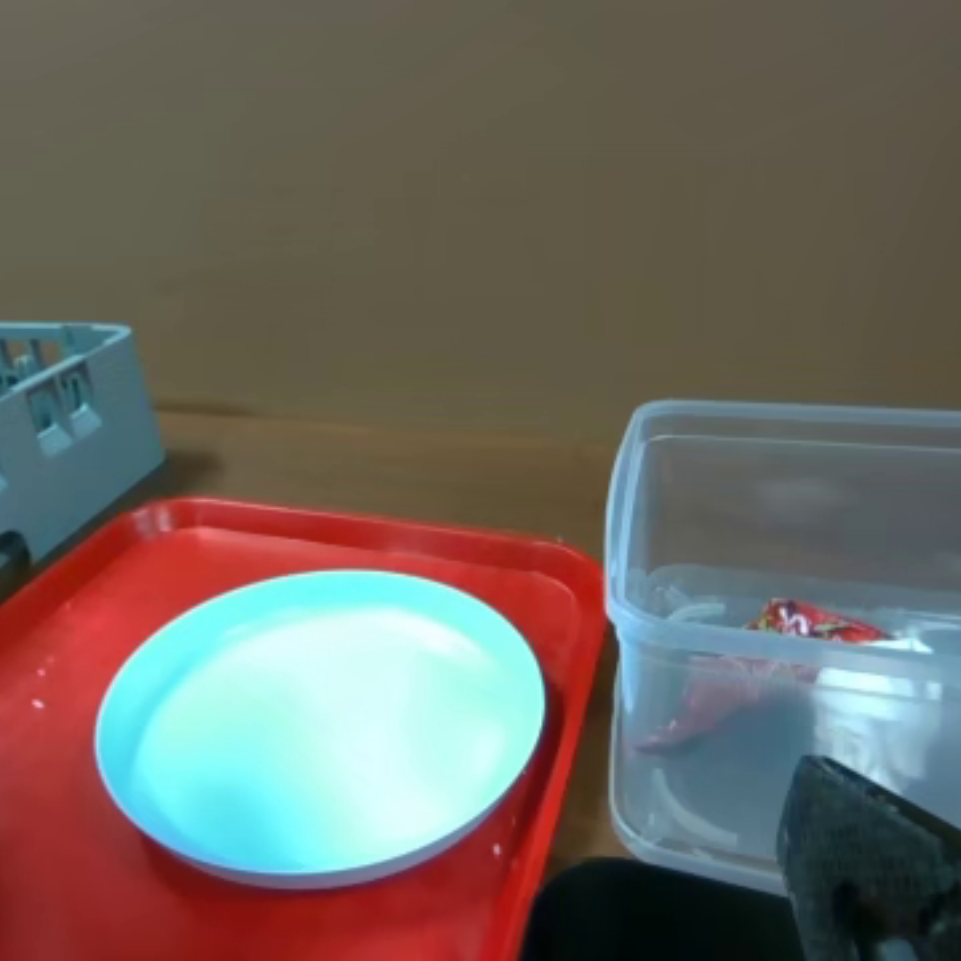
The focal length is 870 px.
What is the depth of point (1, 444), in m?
0.50
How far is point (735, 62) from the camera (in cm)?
49.2
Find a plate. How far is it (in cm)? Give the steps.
Position in the image: (324, 711)
Edges: (97, 730), (540, 730)
Span in the image = 540 - 97 = 443 px
Actual span ≈ 18.0 cm
Depth = focal length × actual span / span in the image = 870 × 18.0 / 443 = 35.3 cm
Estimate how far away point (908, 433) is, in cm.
36.5
